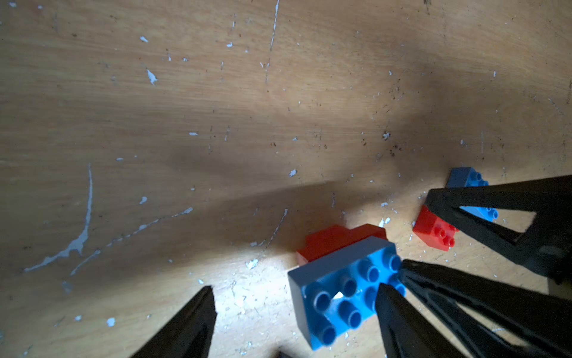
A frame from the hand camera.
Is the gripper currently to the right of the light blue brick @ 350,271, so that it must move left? No.
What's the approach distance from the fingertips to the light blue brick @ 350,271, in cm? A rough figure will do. 2 centimetres ahead.
